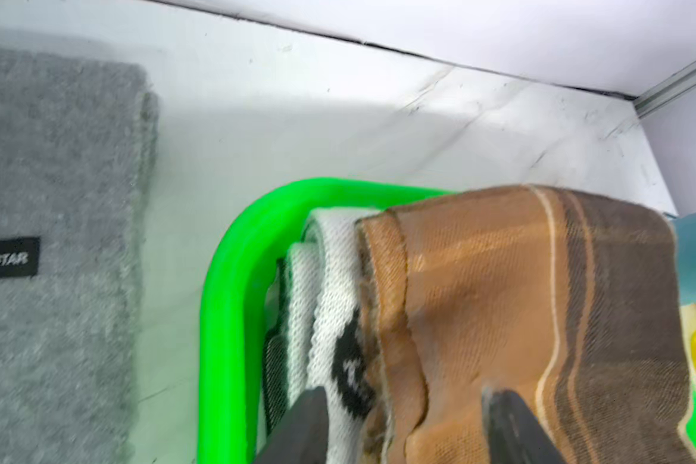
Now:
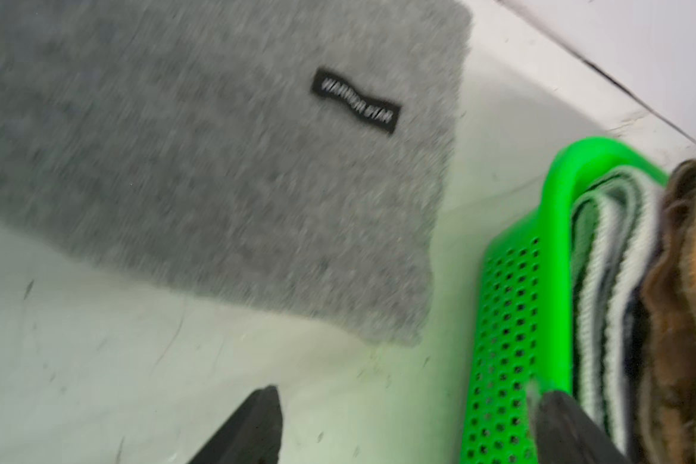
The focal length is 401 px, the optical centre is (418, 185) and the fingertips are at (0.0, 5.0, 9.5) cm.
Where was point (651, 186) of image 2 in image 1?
[334, 233]
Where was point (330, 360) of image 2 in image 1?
out of view
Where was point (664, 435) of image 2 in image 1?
out of view
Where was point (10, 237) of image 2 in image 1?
out of view
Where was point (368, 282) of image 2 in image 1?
[34, 459]
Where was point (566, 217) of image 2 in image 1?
[235, 305]
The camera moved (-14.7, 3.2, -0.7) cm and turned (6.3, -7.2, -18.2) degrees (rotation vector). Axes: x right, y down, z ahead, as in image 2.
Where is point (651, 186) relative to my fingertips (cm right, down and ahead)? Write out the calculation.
Match in image 1: (334, 233)
Lens distortion: small
With the camera's turn undone = (334, 233) rotated by (-6.3, 7.2, 18.2) degrees = (366, 255)
Shift in x = 366 - 651 = -285 px
Pixels from centre = 366 - 418 = -52 px
Depth = (focal length * move right - pixels from centre * move ahead) / shift = (401 * (-14.7) - (-52) * (-0.7)) / (-285) = (-5894.7 - 36.4) / (-285) = -5931.1 / (-285) = 20.8 cm
Right of the camera = (x - centre x) * depth / focal length = (651 - 418) * 20.8 / 401 = 12.1 cm
Down from the camera = (y - centre y) * depth / focal length = (186 - 185) * 20.8 / 401 = 0.1 cm
Offset = (right, down, depth) - fingertips = (12.1, 0.1, 20.8) - (0.0, 5.0, 9.5) = (12.1, -4.9, 11.3) cm
Between the fingers? no
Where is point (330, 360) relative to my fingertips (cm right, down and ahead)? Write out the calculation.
Match in image 1: out of view, so can't triangulate
Depth by eye ≈ 20.7 cm
Right of the camera ≈ -4.5 cm
Down from the camera ≈ 8.5 cm
Offset = (right, down, depth) - fingertips = (-4.5, 8.5, 20.7) - (0.0, 5.0, 9.5) = (-4.5, 3.5, 11.2) cm
Between the fingers? no
